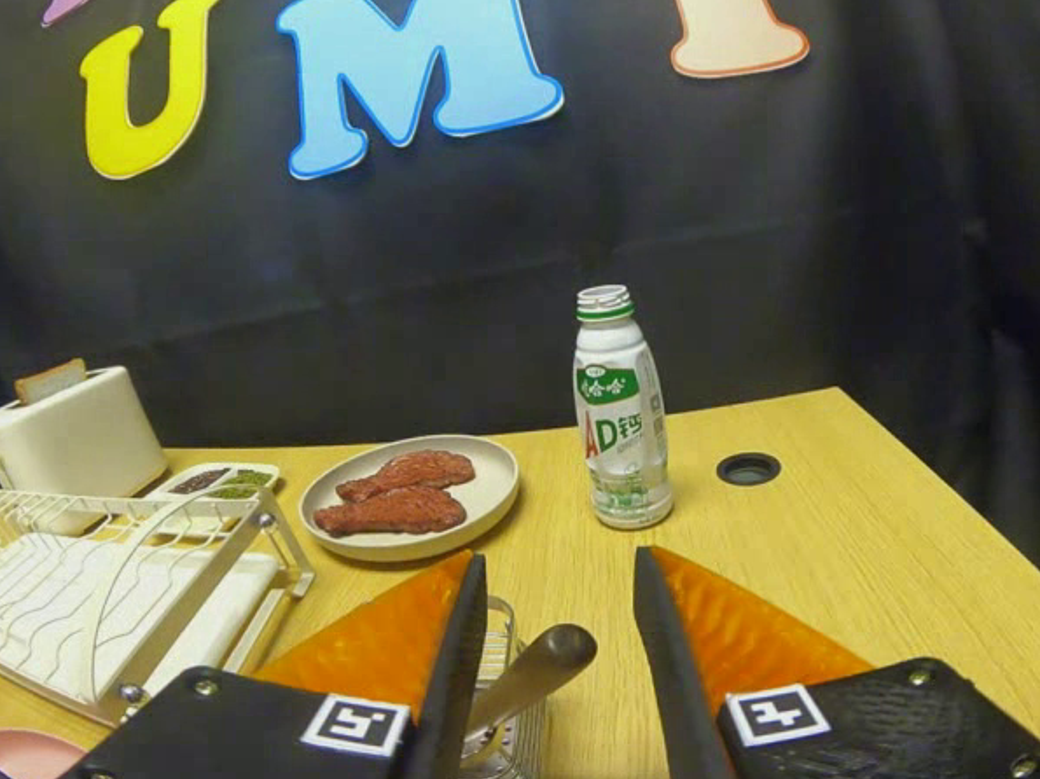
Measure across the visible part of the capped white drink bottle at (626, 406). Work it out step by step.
True size ≈ 6.0 cm
Edges: (575, 413), (663, 401)
Size in the image = √((663 − 575)² + (413 − 401)²) = 89 px
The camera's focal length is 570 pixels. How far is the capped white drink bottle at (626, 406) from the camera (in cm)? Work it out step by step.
Distance = focal length × true size ÷ size in the image = 570 × 6.0 ÷ 89 = 38.4 cm
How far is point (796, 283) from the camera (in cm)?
60.0
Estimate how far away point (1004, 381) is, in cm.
56.2
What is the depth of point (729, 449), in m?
0.51
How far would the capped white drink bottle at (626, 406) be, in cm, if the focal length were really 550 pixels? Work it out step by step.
Distance = focal length × true size ÷ size in the image = 550 × 6.0 ÷ 89 = 37.1 cm
